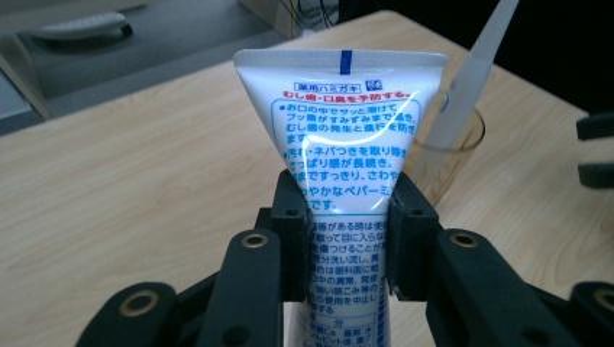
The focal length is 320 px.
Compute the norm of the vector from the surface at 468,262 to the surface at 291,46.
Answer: ~48.9 centimetres
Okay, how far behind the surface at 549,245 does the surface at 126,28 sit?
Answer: ~123.5 centimetres
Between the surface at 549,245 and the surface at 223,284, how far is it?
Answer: ~34.2 centimetres
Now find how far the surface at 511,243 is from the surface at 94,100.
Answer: ~145.8 centimetres
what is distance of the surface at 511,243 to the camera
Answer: ~29.2 centimetres
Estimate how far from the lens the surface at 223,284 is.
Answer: ~5.8 centimetres
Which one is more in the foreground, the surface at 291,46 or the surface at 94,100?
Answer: the surface at 291,46
